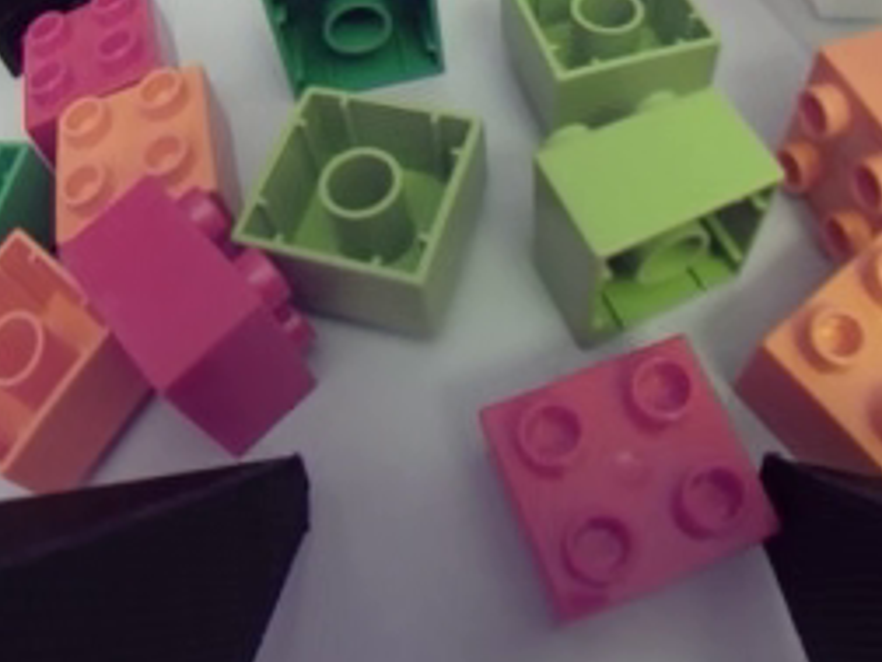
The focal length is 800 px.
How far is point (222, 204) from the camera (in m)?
0.116
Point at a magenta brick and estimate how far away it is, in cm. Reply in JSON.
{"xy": [628, 474], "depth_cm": 10.1}
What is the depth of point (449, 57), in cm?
16.2
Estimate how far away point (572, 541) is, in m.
0.096
